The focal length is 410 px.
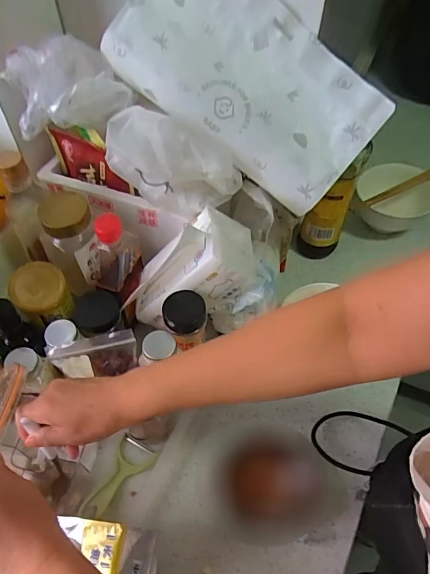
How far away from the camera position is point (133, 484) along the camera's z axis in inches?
19.18

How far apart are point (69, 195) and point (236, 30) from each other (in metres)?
0.26

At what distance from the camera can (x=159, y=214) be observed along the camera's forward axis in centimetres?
58.0

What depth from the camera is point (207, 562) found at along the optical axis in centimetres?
43.6

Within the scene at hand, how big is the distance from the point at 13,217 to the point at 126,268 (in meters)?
0.17

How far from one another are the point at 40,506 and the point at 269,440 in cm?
28.6

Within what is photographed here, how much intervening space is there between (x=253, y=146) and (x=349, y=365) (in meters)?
0.30

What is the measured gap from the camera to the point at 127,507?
18.55 inches

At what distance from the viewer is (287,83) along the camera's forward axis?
53.4cm

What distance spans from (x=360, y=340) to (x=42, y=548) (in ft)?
0.91

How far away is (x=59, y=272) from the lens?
1.803 feet

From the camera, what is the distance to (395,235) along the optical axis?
769mm

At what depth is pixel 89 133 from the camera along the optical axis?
56.7 cm

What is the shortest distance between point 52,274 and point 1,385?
17.3 cm

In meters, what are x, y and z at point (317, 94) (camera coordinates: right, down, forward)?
(0.109, -0.207, 0.534)

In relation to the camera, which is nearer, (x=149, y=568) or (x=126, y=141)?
(x=149, y=568)

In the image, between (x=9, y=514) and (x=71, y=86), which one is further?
(x=71, y=86)

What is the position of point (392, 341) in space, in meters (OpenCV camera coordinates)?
(0.122, 0.042, 0.304)

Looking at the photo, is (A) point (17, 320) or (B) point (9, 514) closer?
(B) point (9, 514)

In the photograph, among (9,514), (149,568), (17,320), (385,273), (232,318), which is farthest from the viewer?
(232,318)

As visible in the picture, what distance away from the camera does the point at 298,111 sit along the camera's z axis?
0.54 meters

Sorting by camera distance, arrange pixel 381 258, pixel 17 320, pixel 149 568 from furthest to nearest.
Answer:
pixel 381 258
pixel 17 320
pixel 149 568

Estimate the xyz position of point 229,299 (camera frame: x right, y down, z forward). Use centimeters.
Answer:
(1.6, 2.1, 54.7)
